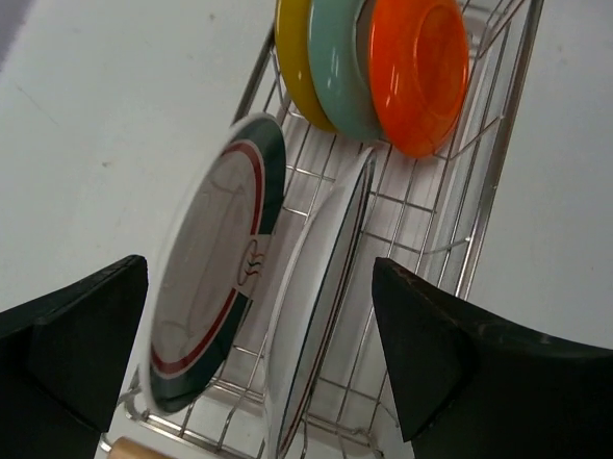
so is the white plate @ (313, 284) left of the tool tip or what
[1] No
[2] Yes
[1]
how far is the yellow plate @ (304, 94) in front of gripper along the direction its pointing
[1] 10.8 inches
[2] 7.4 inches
[2]
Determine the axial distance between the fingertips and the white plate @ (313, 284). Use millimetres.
6 millimetres
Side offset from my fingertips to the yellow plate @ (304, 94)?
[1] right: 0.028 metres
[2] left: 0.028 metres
[1]
